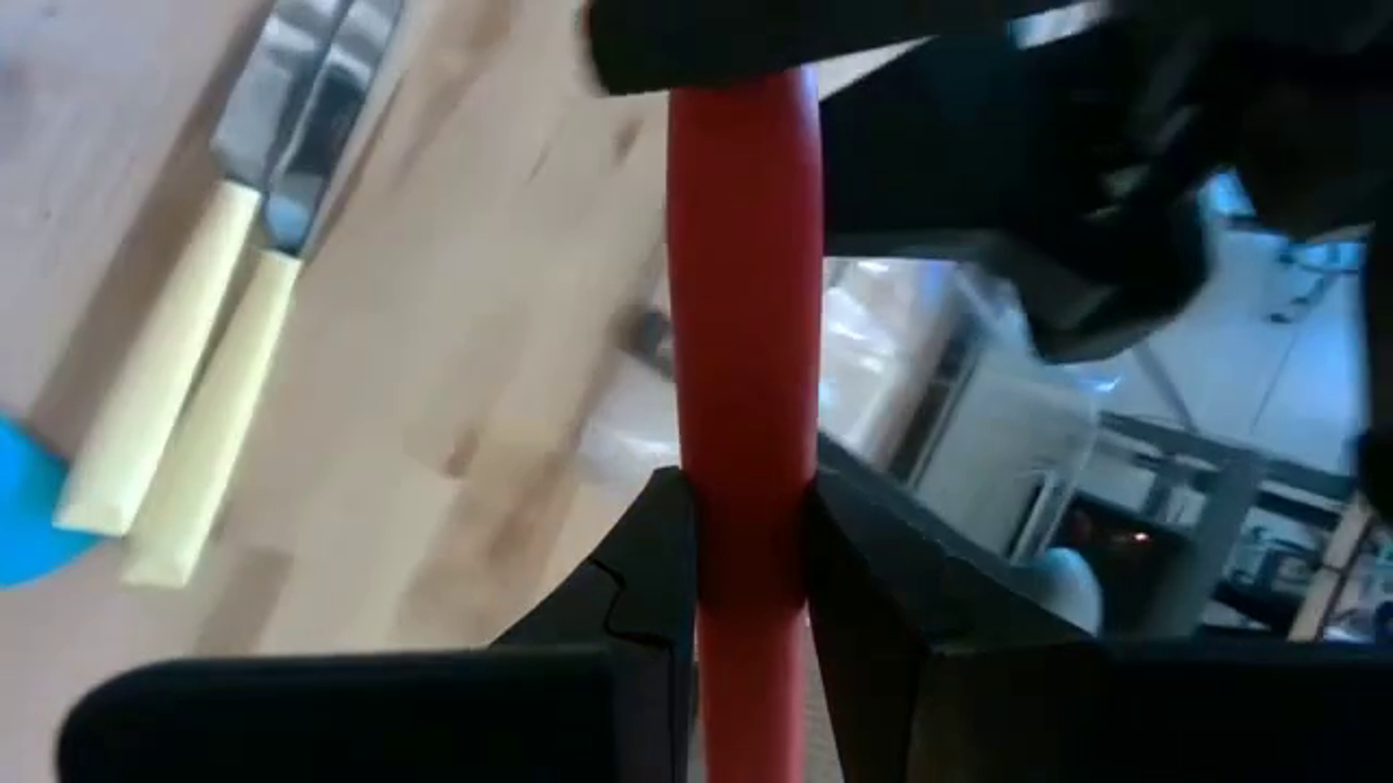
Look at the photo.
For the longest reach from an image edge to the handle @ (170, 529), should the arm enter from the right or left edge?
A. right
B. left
A
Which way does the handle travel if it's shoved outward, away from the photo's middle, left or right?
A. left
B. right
A
